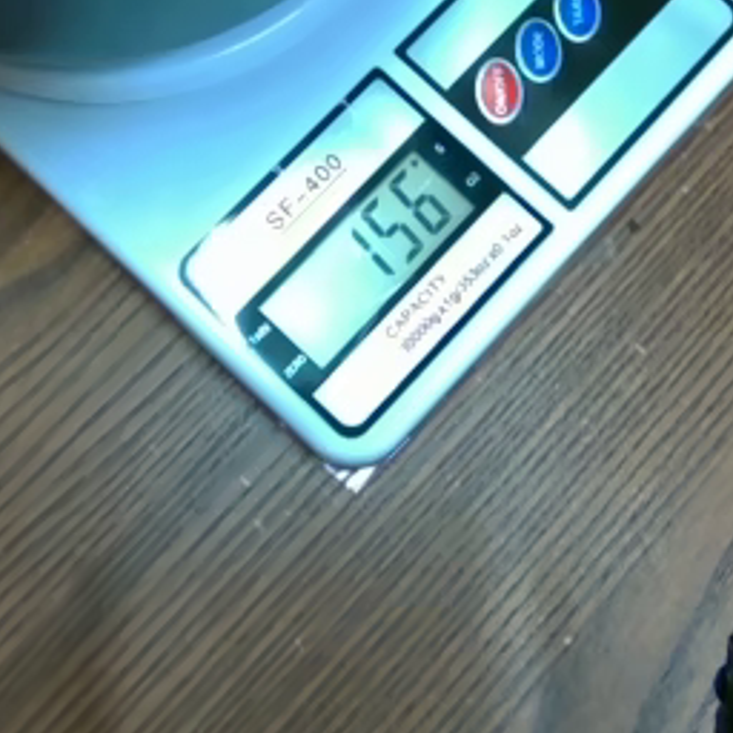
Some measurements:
<question>Give me the longest visible dimension of the display located at (x=408, y=213). [centimetres] Number only.</question>
<answer>5.2</answer>
<question>Which sits closer to the camera, the bowl or the white scale, in this frame?</question>
<answer>bowl</answer>
<question>Determine the physical width of the display located at (x=408, y=213). [centimetres] Number only.</question>
<answer>2.1</answer>
<question>distance the display located at (x=408, y=213) and the bowl located at (x=121, y=1)
[centimetres] Number only.</question>
<answer>8.5</answer>
<question>What's the distance to the display located at (x=408, y=213) from the camera position? [centimetres] Number only.</question>
<answer>21.3</answer>
